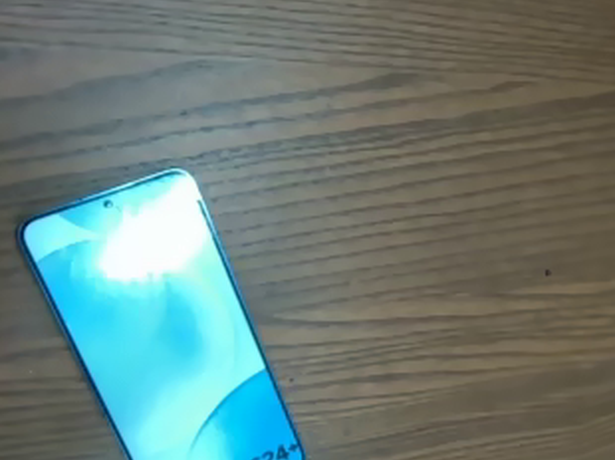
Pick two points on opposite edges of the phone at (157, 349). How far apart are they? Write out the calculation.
Actual size ≈ 7.4 cm
Edges: (91, 383), (244, 307)
Size in the image = √((244 − 91)² + (383 − 307)²) = 171 px
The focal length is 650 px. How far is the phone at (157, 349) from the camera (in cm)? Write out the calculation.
Distance from the camera = focal length × actual size / size in the image = 650 × 7.4 / 171 = 28.1 cm
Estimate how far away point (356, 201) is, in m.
0.332
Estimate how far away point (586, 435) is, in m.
0.421
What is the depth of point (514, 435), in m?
0.395
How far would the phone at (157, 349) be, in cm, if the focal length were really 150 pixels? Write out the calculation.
Distance from the camera = focal length × actual size / size in the image = 150 × 7.4 / 171 = 6.5 cm
